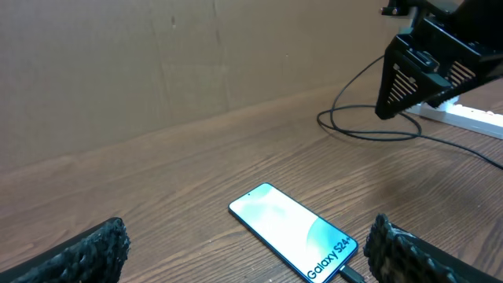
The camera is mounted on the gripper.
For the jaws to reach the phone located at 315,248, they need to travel 70 mm right, 155 mm down and 129 mm forward.
